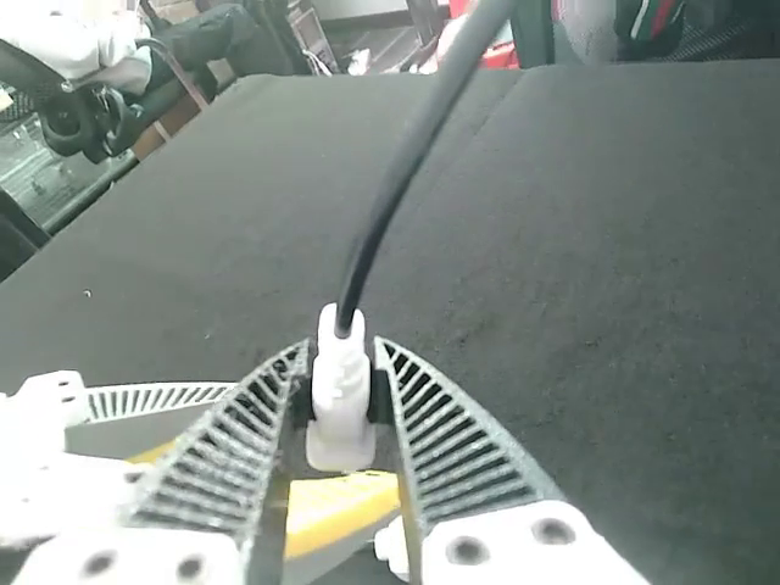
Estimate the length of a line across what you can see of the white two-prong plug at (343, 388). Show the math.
Physical span ≈ 1.2 cm
Edge pixels: (312, 388), (369, 388)
Span in pixels = 369 − 312 = 57 px
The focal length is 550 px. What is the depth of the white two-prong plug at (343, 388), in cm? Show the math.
Depth = focal length × physical span / span in pixels = 550 × 1.2 / 57 = 11.6 cm
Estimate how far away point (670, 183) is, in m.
0.315
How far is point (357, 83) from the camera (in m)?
0.595
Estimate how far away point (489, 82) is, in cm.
48.0
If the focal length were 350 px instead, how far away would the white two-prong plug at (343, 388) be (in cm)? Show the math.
Depth = focal length × physical span / span in pixels = 350 × 1.2 / 57 = 7.4 cm
